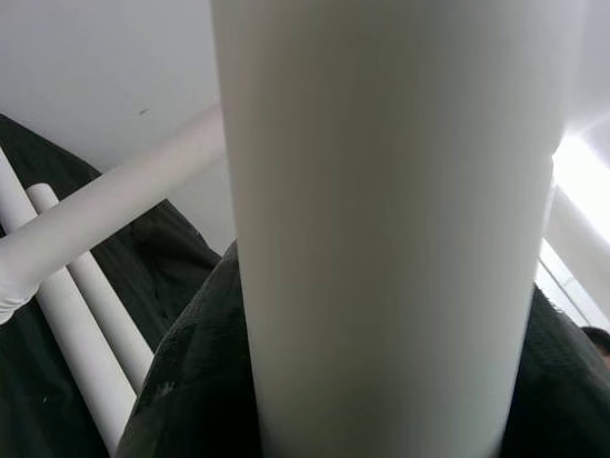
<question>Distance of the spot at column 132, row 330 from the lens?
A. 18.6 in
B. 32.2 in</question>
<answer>A. 18.6 in</answer>
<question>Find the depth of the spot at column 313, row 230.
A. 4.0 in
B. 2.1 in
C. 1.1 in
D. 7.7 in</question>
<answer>B. 2.1 in</answer>
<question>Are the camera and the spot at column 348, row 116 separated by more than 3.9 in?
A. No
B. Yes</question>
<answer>A. No</answer>
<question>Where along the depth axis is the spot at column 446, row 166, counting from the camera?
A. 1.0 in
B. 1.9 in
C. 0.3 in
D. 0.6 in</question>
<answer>B. 1.9 in</answer>
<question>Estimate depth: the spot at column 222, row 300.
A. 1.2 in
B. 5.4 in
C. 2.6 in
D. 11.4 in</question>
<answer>C. 2.6 in</answer>
